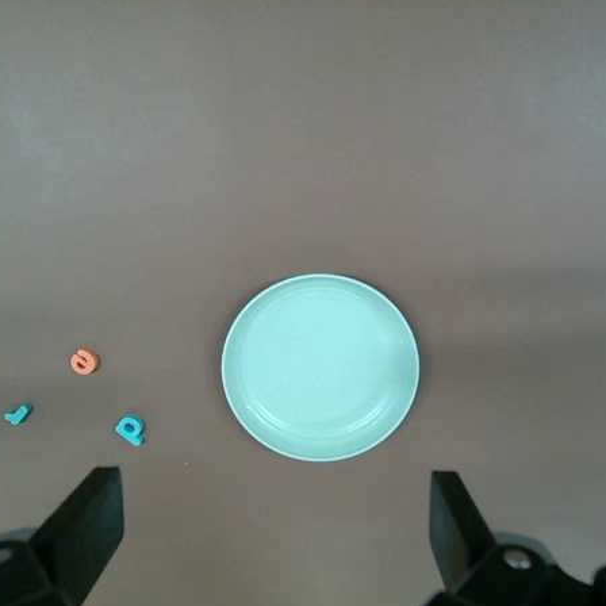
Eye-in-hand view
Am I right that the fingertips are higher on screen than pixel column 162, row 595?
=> yes
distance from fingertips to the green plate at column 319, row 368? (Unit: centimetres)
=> 38.5 centimetres
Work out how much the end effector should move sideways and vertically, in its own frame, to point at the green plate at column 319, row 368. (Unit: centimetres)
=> 1.9 centimetres to the right; 6.5 centimetres down
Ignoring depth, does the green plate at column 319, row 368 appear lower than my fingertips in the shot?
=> no
